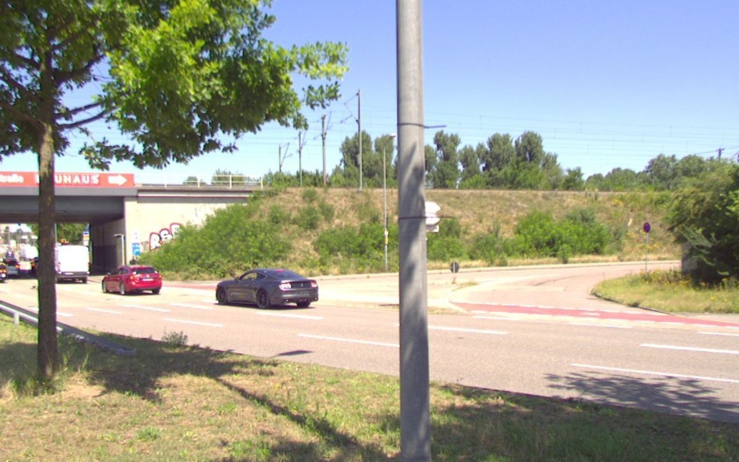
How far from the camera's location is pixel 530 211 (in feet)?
193

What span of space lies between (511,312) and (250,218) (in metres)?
31.0

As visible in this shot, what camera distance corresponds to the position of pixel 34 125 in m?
7.83

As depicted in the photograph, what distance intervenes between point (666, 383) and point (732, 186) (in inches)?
843

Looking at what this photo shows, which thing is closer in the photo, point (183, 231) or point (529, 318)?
point (529, 318)

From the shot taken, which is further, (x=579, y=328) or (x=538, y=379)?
(x=579, y=328)

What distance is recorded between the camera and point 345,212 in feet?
168

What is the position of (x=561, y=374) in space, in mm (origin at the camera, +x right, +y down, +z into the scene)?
(2620, 1910, 8917)

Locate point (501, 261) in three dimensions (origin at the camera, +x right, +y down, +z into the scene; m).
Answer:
(9.36, 2.15, 46.51)

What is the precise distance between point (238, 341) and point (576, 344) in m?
6.64

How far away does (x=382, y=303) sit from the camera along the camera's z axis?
24.3 metres

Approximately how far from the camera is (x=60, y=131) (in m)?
6.83

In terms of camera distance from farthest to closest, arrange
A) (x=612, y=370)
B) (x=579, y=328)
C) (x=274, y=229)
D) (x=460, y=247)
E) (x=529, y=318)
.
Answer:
(x=460, y=247) > (x=274, y=229) > (x=529, y=318) > (x=579, y=328) > (x=612, y=370)

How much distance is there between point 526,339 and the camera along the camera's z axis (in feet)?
43.7

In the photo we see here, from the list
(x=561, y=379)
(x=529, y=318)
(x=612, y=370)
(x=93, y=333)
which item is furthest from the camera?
(x=529, y=318)

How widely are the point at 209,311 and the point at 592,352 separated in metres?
14.4

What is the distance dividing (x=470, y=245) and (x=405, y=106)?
4819cm

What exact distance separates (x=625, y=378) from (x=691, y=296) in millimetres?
16575

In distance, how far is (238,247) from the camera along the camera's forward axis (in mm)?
43065

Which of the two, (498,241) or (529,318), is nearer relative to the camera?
(529,318)

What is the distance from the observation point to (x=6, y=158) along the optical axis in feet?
25.8

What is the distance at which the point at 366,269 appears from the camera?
42.7 meters

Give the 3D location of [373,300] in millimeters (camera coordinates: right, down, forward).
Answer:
(136, 2773, 26248)
